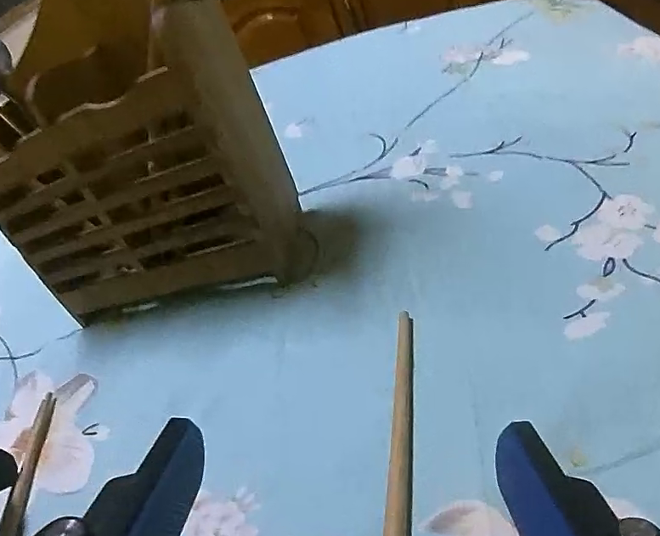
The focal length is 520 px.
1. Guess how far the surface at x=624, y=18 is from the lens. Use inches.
I'd estimate 13.9in.
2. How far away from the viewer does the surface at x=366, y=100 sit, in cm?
Depth: 35.9cm.
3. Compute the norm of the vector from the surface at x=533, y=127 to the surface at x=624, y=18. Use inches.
8.3in or so.
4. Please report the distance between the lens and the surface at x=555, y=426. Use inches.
I'd say 5.6in.
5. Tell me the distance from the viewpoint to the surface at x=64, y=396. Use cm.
It's about 23.3cm away.
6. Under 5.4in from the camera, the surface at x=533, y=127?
no
